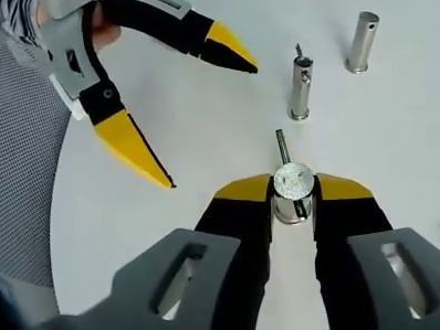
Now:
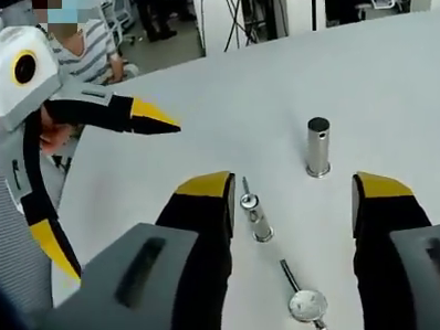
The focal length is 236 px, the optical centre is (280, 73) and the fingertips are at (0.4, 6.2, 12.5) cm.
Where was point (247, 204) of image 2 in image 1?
[300, 63]
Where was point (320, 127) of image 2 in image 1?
[370, 18]
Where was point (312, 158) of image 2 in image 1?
[353, 52]
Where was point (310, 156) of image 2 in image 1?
[351, 49]
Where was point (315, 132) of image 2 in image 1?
[366, 23]
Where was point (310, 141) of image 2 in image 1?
[356, 33]
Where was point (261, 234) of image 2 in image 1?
[297, 111]
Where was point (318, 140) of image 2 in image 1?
[366, 32]
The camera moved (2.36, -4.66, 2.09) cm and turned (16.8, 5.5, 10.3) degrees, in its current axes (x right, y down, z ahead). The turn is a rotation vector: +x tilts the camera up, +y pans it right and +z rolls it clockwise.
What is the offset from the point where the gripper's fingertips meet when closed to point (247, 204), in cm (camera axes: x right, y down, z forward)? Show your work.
In image 1: (300, 63)
Lens distortion: too large to triangulate
Depth ≈ 13.7 cm
Right of the camera ≈ -2.2 cm
Down from the camera ≈ 8.7 cm
From the fingertips = (right, down, depth) - fingertips = (-2.2, 8.7, 13.7) - (0.4, 6.2, 12.5) = (-2.6, 2.5, 1.2) cm
Between the fingers? no
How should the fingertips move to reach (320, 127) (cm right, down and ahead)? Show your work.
In image 1: (370, 18)
Lens distortion: too large to triangulate
Depth ≈ 19.8 cm
Right of the camera ≈ 3.4 cm
Down from the camera ≈ 4.7 cm
From the fingertips = (right, down, depth) - fingertips = (3.4, 4.7, 19.8) - (0.4, 6.2, 12.5) = (3.0, -1.5, 7.3) cm
Between the fingers? no
